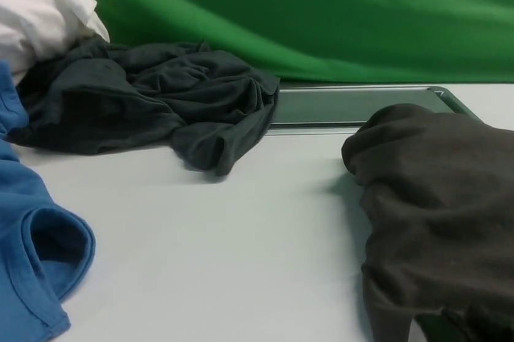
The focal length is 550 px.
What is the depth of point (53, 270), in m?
0.349
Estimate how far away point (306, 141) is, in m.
0.528
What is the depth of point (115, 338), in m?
0.319
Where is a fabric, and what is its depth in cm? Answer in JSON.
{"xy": [113, 98], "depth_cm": 47.4}
